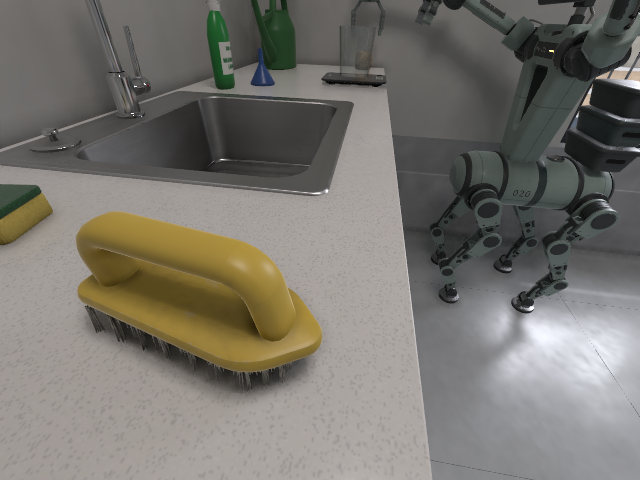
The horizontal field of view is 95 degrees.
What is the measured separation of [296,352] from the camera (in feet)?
0.520

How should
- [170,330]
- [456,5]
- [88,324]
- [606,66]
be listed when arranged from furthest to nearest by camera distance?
[456,5] > [606,66] > [88,324] > [170,330]

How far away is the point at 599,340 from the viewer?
4.212ft

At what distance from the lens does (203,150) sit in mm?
822

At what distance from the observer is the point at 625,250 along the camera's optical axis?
1766 mm

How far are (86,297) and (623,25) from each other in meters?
1.084

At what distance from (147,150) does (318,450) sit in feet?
2.155

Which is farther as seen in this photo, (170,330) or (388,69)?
(388,69)

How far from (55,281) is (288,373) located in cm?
21.1

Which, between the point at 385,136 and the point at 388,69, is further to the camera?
the point at 388,69

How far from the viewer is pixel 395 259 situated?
0.902ft

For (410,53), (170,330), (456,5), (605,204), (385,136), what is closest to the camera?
(170,330)

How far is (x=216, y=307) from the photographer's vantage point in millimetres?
179

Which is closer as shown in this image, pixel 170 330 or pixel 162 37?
pixel 170 330

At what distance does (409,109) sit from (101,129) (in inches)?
53.63

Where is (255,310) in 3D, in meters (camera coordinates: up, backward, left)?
(-0.036, -0.149, 0.033)

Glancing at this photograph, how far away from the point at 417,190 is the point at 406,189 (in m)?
0.064

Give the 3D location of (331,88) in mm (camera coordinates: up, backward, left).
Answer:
(489, -953, -37)

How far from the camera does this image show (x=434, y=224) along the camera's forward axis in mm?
1583

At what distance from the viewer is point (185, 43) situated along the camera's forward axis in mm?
914

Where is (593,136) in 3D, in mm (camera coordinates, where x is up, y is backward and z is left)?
(370, -1054, -977)

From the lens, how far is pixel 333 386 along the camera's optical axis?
0.178 metres

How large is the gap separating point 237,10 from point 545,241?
156.7 centimetres
